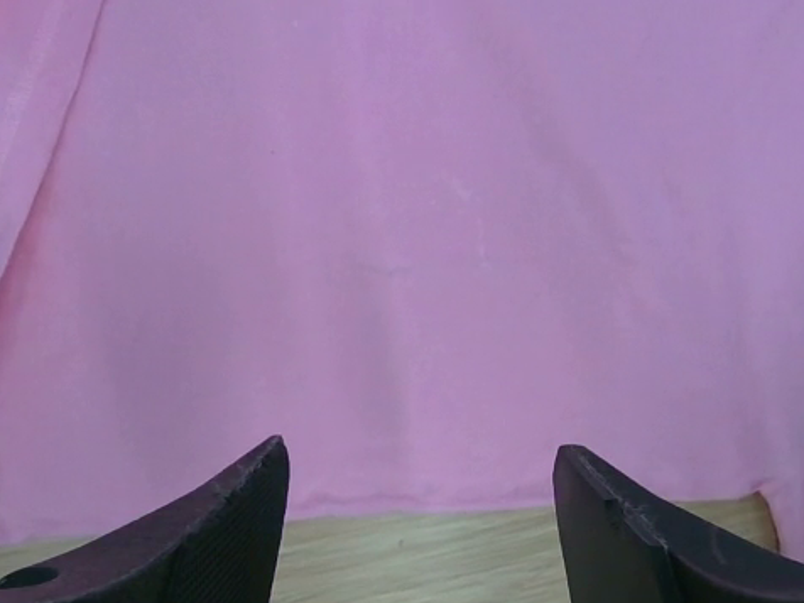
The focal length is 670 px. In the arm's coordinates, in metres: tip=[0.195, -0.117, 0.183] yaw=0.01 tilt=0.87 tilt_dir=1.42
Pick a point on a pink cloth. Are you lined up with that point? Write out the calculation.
Pink cloth: at (433, 223)
Going straight down, the gripper lands at: (363, 405)
Offset right in the image ≈ 0.033 m
Offset up in the image ≈ 0.087 m
Image right, in the arm's axes = (cos(yaw), sin(yaw)) = (cos(0.01), sin(0.01)) = (1.000, 0.010)
Image up, in the arm's axes = (-sin(yaw), cos(yaw)) = (-0.010, 1.000)
Move = offset right × image right + offset up × image up = 0.033 × (1.000, 0.010) + 0.087 × (-0.010, 1.000) = (0.032, 0.087) m
Goal = tip + move = (0.195, -0.117) + (0.032, 0.087) = (0.227, -0.030) m
Distance to move = √(0.032² + 0.087²) = 0.093 m
Lined up (within 0.02 m)? 0.093 ≥ 0.02, so no
